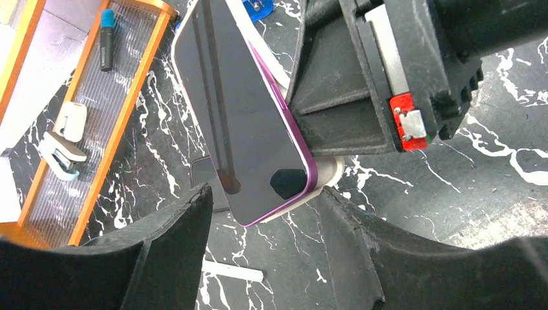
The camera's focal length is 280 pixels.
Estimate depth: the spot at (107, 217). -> ~46.4 cm
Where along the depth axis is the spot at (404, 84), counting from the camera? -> ~8.9 cm
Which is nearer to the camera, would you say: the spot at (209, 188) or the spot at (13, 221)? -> the spot at (209, 188)
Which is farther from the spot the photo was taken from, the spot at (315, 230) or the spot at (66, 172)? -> the spot at (66, 172)
